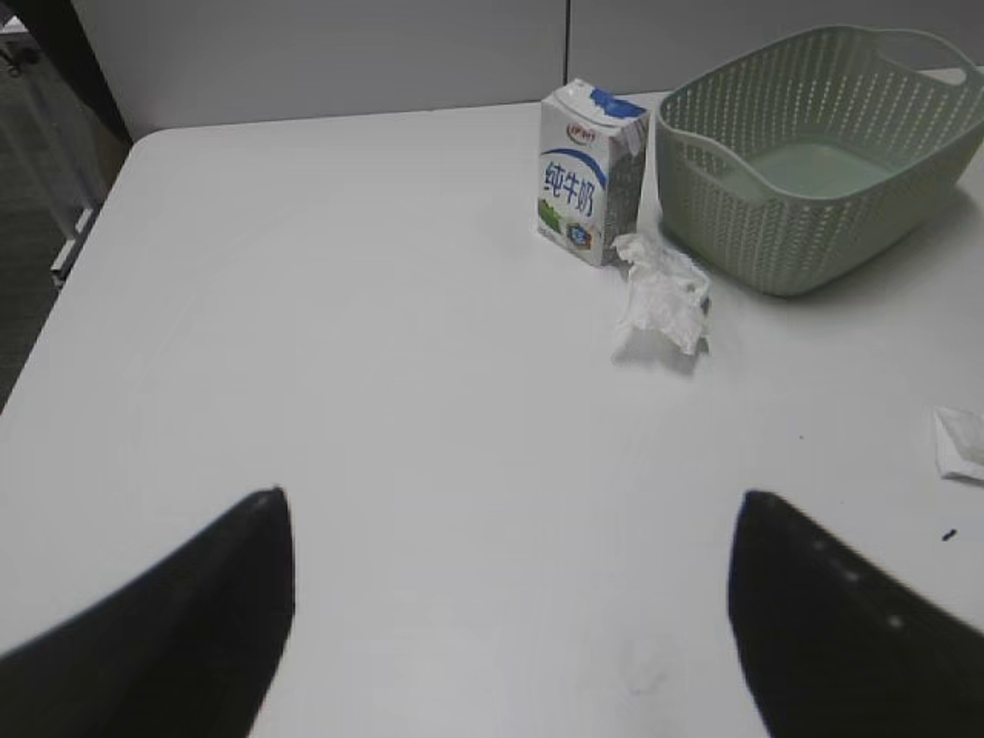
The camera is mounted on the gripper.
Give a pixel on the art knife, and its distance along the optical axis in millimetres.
I don't see the art knife anywhere in the frame.
